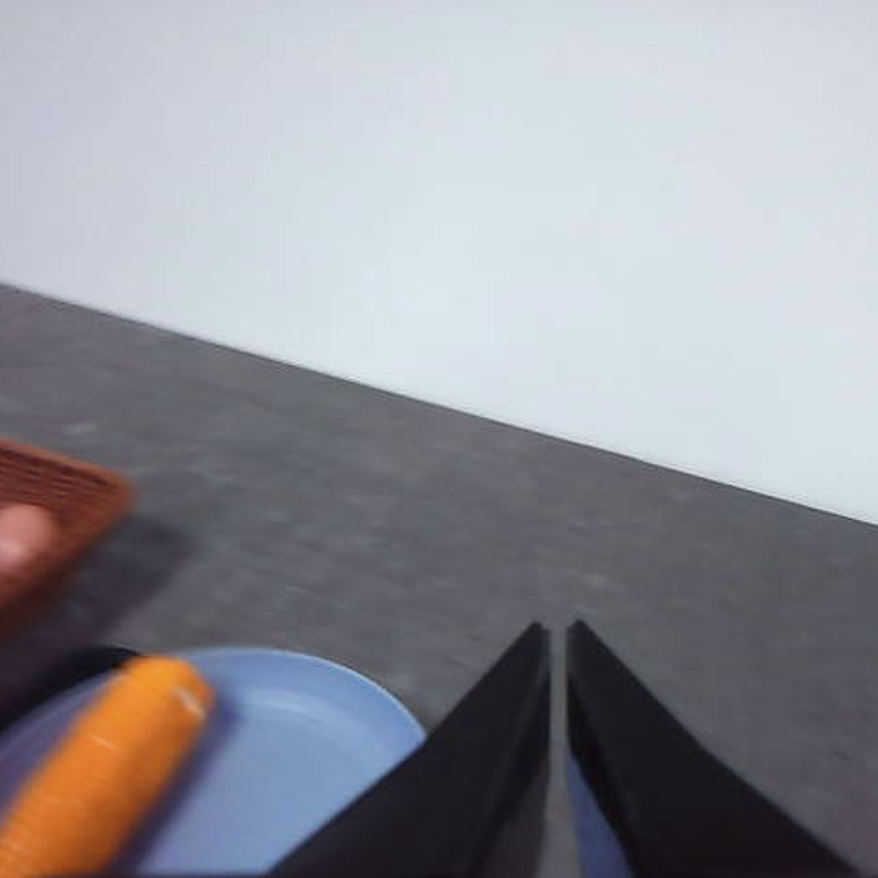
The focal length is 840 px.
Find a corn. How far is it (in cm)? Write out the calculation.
Position in the image: (97, 768)
Endpoints: (47, 753), (139, 827)
Span in the image = sqrt((139 - 47)**2 + (827 - 753)**2) = 118 px
True span ~ 4.8 cm
Depth = focal length * true span / span in the image = 840 * 4.8 / 118 = 34.2 cm
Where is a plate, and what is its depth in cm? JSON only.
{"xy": [299, 748], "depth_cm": 41.8}
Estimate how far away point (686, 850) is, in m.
0.067
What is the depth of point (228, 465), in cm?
65.8
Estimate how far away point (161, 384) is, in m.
0.759
